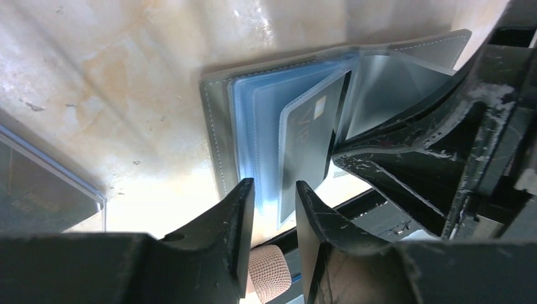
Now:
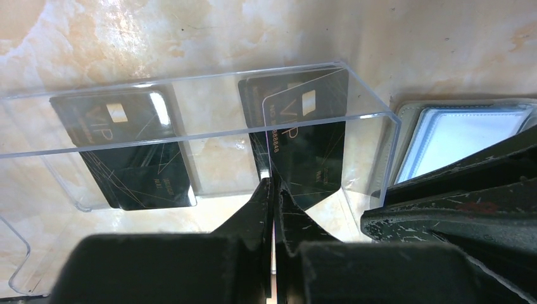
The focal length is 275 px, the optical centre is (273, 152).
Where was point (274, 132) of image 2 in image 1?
moved
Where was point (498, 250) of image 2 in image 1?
on the gripper
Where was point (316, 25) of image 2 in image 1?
out of view
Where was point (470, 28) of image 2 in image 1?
out of view
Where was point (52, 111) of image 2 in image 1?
out of view
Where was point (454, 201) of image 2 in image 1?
on the gripper
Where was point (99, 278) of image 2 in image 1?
on the gripper
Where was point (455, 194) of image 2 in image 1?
on the gripper
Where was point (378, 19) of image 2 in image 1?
out of view
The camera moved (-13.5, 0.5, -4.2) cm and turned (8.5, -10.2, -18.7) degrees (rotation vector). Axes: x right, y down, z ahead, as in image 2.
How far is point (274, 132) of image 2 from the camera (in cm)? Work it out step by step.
Match in image 1: it moved, so can't triangulate
Depth by eye ≈ 16.4 cm
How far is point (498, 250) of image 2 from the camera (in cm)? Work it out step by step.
Match in image 1: it moves with the camera, so can't triangulate
Depth by eye ≈ 8.6 cm
